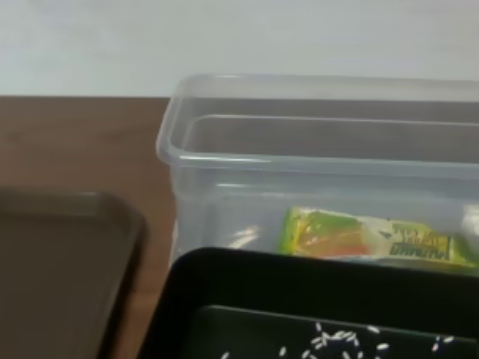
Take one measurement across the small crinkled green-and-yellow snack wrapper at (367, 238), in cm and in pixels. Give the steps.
Physical size: about 12.2 cm
Edges: (284, 229), (475, 251)
Apparent size = sqrt((475 - 284)^2 + (251 - 229)^2) = 192 px
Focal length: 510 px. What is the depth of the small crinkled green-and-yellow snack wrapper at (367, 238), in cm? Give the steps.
Distance = focal length * physical size / apparent size = 510 * 12.2 / 192 = 32.4 cm
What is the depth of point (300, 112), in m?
0.39
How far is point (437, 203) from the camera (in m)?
0.32
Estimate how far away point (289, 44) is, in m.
0.58
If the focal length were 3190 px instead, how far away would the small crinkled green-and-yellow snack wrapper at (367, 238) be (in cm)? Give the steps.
Distance = focal length * physical size / apparent size = 3190 * 12.2 / 192 = 202.7 cm
